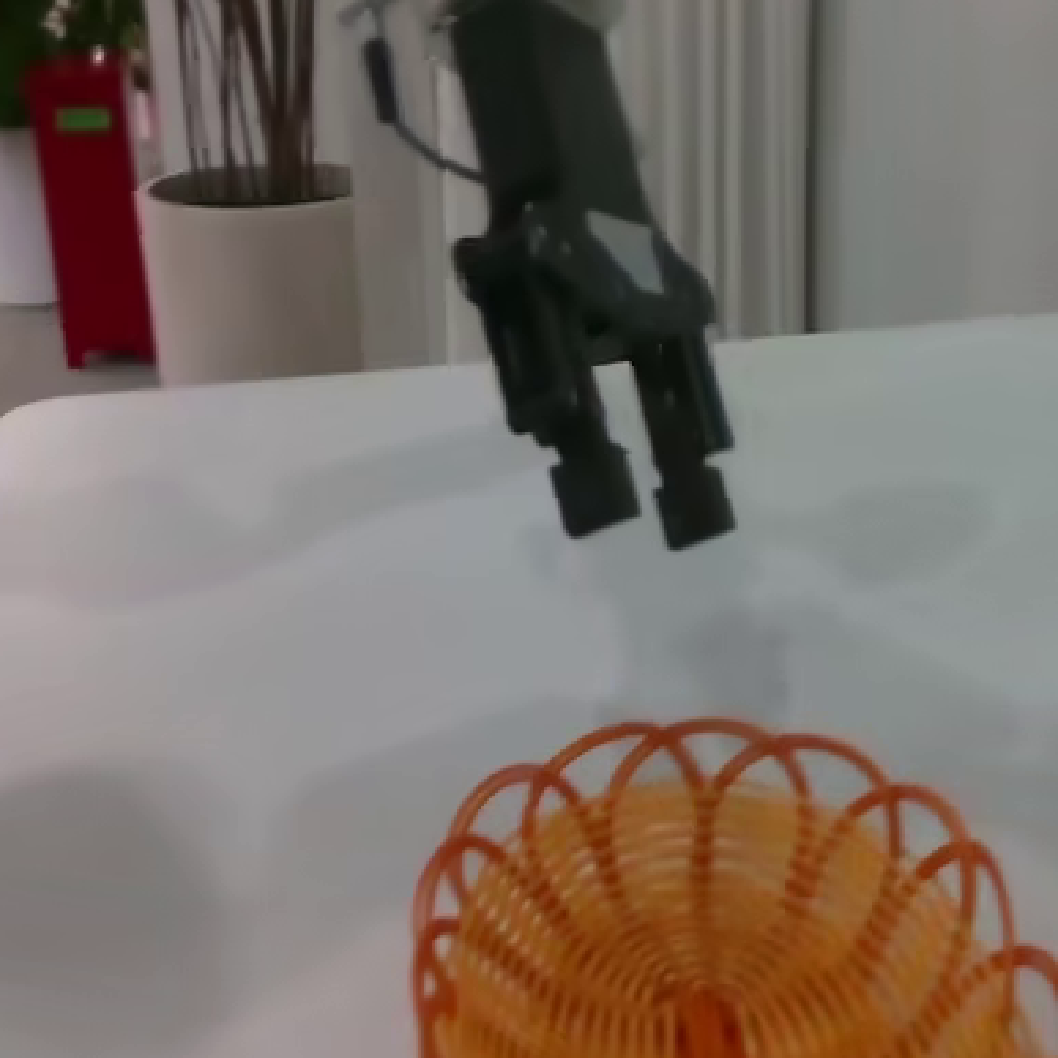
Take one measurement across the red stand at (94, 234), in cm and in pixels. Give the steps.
Actual size ≈ 54.0 cm
Endpoints: (75, 57), (107, 350)
Size in the image = √((107 - 75)² + (350 - 57)²) = 295 px
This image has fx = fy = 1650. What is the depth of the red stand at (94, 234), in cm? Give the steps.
Distance = focal length × actual size / size in the image = 1650 × 54.0 / 295 = 302.0 cm
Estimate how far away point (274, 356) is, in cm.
232.4
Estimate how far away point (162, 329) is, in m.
2.412
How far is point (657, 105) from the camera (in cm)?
163.1
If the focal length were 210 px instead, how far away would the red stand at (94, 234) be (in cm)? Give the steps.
Distance = focal length × actual size / size in the image = 210 × 54.0 / 295 = 38.4 cm
